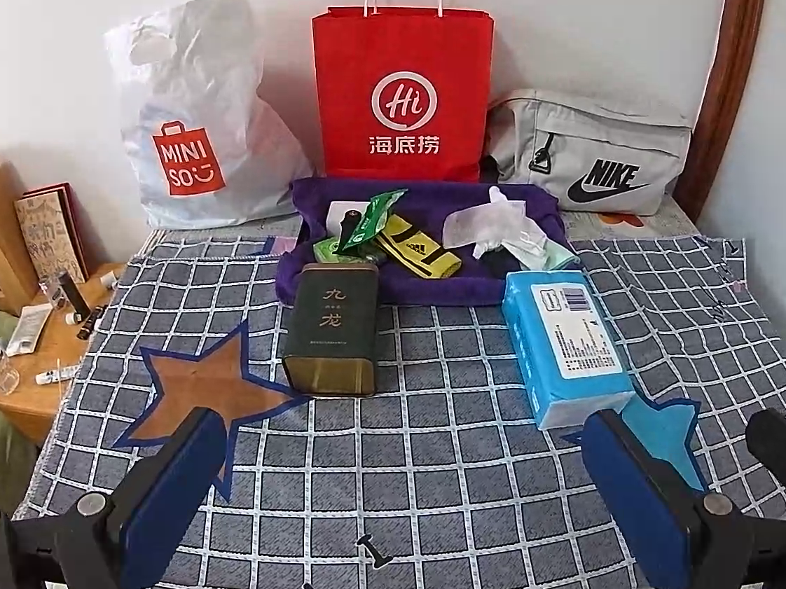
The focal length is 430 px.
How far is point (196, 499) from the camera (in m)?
0.086
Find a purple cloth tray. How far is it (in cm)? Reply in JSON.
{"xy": [446, 290], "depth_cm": 46.5}
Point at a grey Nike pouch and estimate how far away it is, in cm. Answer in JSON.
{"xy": [601, 153], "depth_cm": 57.2}
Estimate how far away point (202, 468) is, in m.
0.092
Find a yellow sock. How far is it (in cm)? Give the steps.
Position in the image: (417, 254)
Edge pixels: (382, 228), (450, 276)
Size in pixels = √((450 - 382)² + (276 - 228)²) = 83 px
Physical size ≈ 9.8 cm
Depth = focal length × physical size / size in pixels = 430 × 9.8 / 83 = 50.8 cm
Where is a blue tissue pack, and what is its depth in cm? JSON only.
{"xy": [562, 346], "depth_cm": 37.1}
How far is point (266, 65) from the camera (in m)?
0.577
